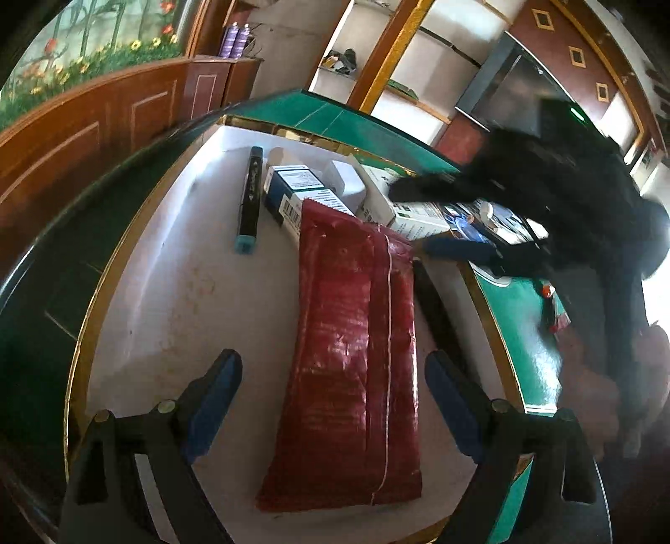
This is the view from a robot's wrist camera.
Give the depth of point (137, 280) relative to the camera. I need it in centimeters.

11

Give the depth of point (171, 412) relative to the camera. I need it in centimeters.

6

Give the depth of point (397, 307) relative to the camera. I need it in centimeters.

14

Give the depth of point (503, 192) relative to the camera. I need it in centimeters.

10

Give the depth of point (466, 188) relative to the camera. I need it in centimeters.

11

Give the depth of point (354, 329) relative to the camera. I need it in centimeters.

12

